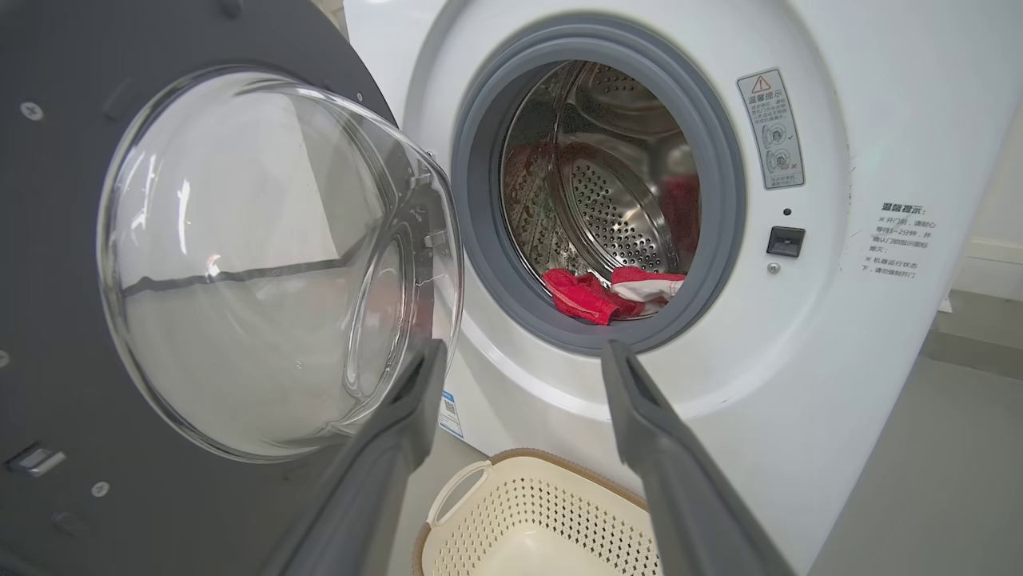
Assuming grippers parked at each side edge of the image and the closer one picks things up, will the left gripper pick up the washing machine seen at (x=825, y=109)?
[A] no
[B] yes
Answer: [A] no
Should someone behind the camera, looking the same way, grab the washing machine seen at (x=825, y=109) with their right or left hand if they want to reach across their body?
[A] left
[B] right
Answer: [A] left
